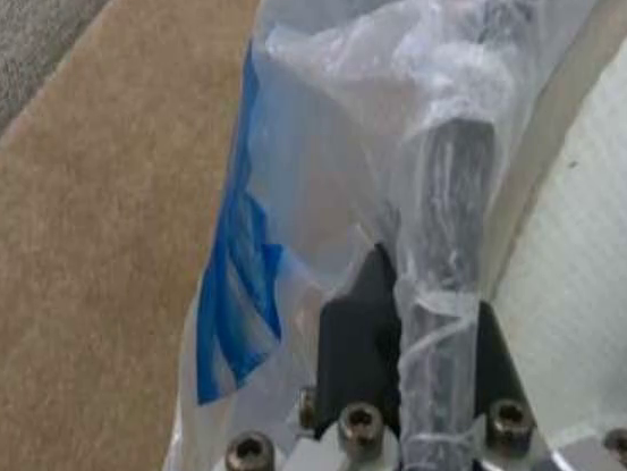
> Need depth of the surface at (56, 51) from the camera. Give it in cm.
49.3
> Need depth of the surface at (102, 439) from the camera. Give it in cm.
35.4
> Need depth of the surface at (20, 143) from the camera. Give it in cm.
44.6
> Need depth of the surface at (158, 75) from the camera. Give it in cm.
49.6
> Need depth of the surface at (140, 232) from the camera. Give it in cm.
42.4
> Need depth of the surface at (618, 242) from the camera. Give it in cm.
13.5
